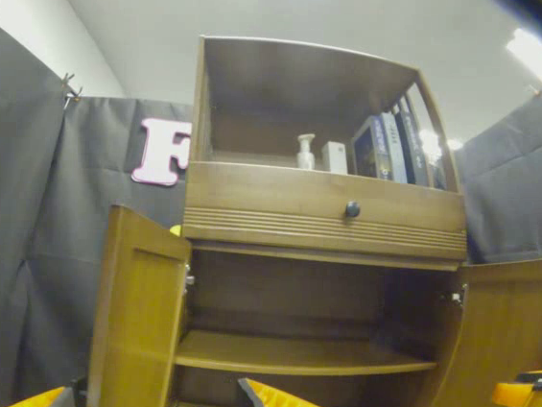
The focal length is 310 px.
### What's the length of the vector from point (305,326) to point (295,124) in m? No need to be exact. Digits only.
0.71

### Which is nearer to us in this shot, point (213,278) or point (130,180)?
point (213,278)

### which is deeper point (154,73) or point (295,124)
point (154,73)

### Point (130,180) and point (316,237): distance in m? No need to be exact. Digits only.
0.85

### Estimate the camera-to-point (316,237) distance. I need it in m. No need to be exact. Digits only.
0.54

